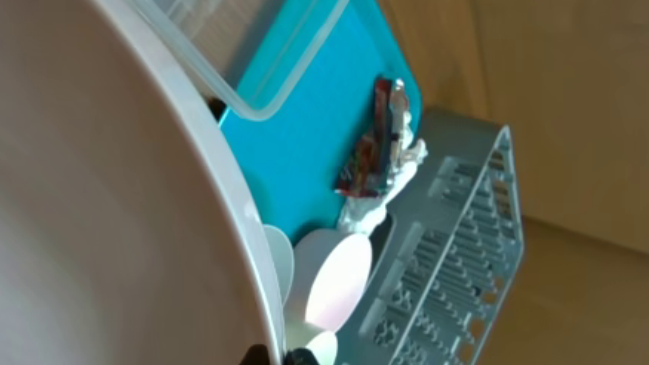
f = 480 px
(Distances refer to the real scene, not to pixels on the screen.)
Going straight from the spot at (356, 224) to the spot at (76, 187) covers 43.6 centimetres.
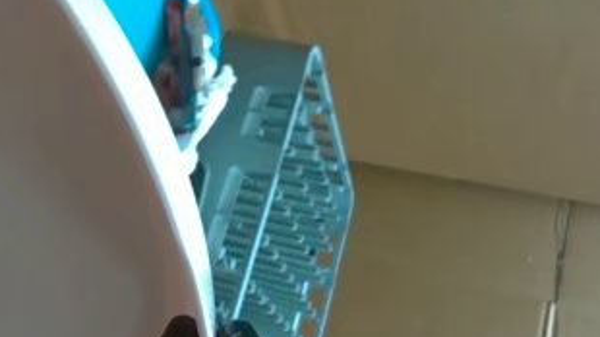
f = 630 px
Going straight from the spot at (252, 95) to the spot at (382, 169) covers 70.4 centimetres.
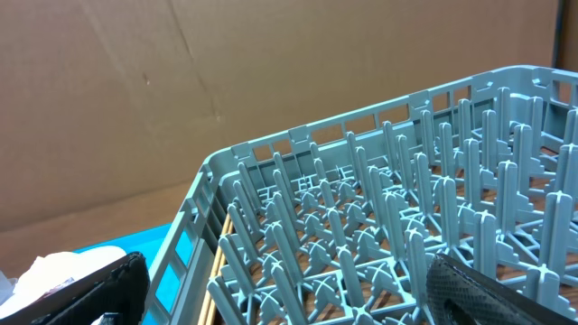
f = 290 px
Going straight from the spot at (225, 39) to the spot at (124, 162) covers 34.5 centimetres.
